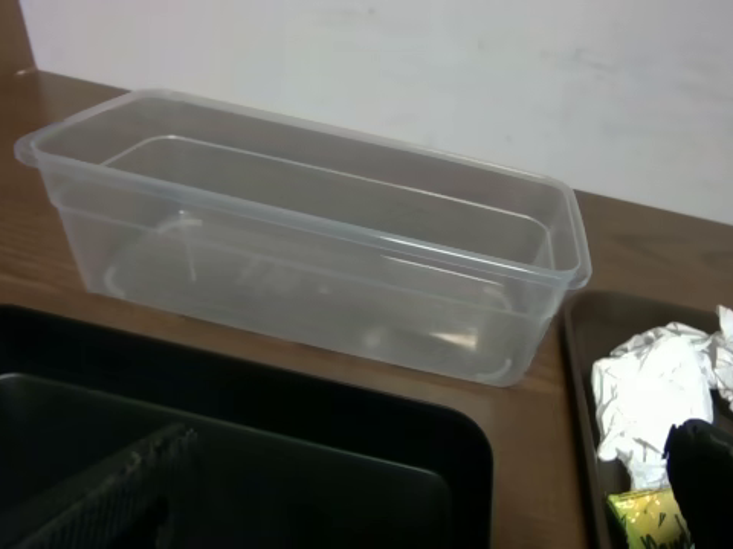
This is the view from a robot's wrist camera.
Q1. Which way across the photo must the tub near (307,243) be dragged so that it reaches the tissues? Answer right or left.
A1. right

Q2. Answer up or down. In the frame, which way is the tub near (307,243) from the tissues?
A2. up

